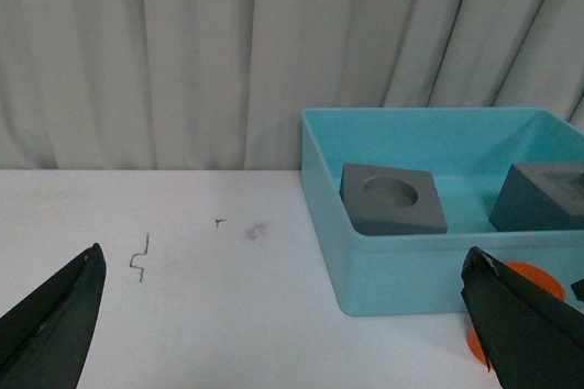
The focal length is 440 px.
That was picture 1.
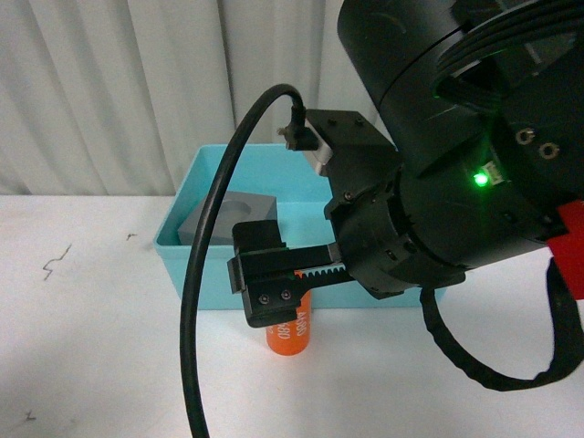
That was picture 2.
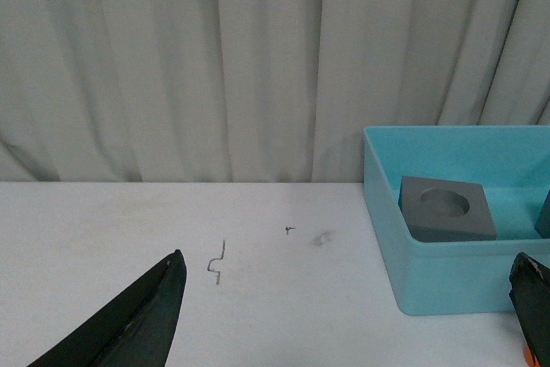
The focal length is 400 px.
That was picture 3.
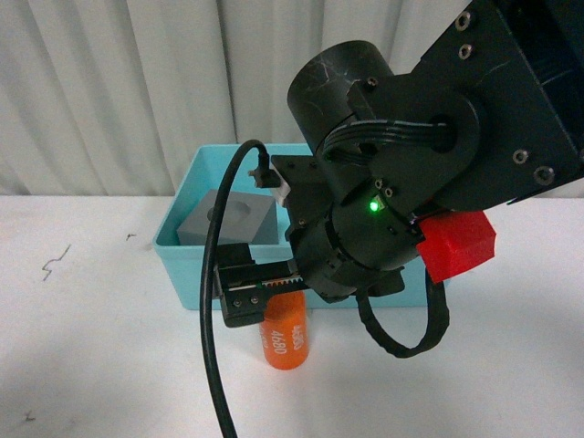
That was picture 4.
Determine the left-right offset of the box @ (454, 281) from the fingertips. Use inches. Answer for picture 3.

right 5.1 in

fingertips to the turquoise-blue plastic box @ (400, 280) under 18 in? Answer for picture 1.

yes

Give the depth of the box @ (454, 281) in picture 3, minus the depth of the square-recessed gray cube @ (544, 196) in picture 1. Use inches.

-2.4 in

